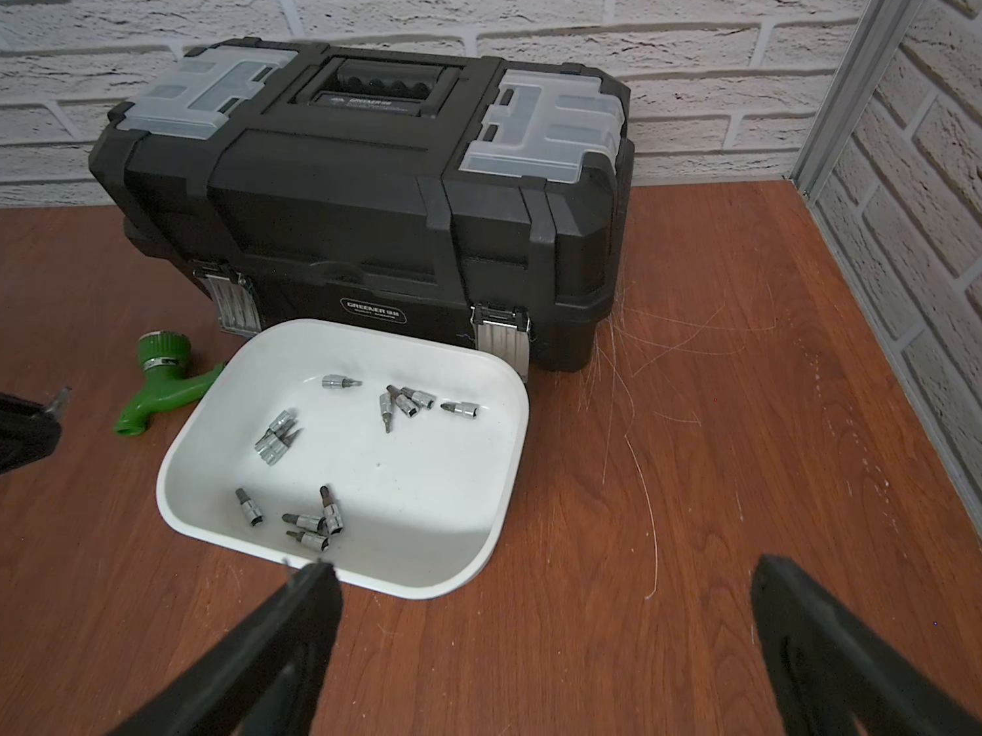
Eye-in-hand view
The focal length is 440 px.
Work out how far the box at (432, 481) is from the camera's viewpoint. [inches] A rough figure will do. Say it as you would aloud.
fourteen inches

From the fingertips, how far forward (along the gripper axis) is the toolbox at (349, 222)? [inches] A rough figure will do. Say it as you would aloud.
ten inches

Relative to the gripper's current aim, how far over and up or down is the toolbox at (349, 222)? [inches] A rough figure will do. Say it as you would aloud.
six inches to the left and one inch up

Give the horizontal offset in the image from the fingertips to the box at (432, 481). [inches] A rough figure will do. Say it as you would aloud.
four inches to the left

